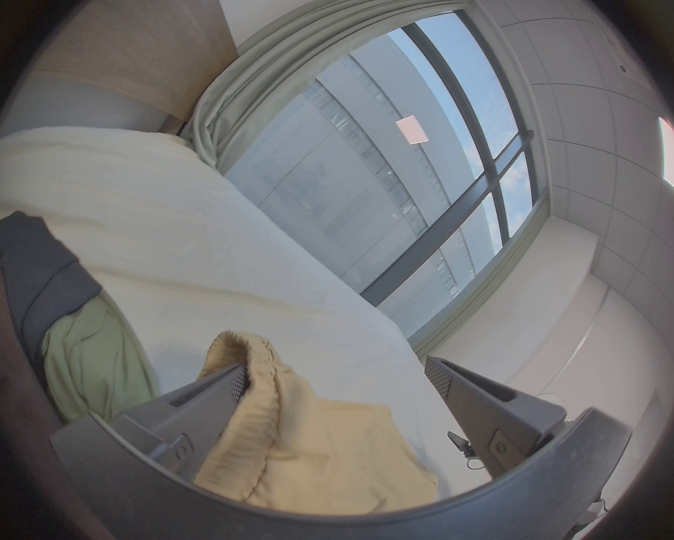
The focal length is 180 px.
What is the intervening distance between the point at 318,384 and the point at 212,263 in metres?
0.290

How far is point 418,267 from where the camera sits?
128.1 cm

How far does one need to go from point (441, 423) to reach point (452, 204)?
1.502 meters

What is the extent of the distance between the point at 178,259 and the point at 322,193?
91.9 cm

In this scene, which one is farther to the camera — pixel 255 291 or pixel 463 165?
pixel 463 165

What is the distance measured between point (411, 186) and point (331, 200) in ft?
1.899

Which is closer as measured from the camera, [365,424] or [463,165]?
[365,424]

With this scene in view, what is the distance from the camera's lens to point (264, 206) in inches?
37.49

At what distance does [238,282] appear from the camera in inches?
12.59

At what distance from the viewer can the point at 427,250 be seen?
129.3 centimetres

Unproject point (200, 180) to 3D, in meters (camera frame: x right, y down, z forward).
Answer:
(-0.452, -0.299, 0.476)

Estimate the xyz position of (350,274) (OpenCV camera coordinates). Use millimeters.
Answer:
(99, 29, 1345)

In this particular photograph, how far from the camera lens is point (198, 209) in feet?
1.203

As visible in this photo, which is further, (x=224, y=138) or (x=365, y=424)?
(x=224, y=138)

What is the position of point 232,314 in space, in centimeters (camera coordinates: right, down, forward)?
(-16.1, 6.8, 25.3)

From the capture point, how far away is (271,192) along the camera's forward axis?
92.9 centimetres

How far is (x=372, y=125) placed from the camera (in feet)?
2.899

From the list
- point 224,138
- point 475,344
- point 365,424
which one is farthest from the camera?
point 475,344

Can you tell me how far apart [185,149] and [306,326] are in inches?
32.77

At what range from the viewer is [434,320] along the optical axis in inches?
62.92

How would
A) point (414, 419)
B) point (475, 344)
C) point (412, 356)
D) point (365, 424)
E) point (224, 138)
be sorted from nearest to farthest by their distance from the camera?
point (365, 424)
point (414, 419)
point (224, 138)
point (412, 356)
point (475, 344)

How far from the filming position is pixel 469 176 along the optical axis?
1.229 m

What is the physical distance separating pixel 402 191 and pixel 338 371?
3.849 ft
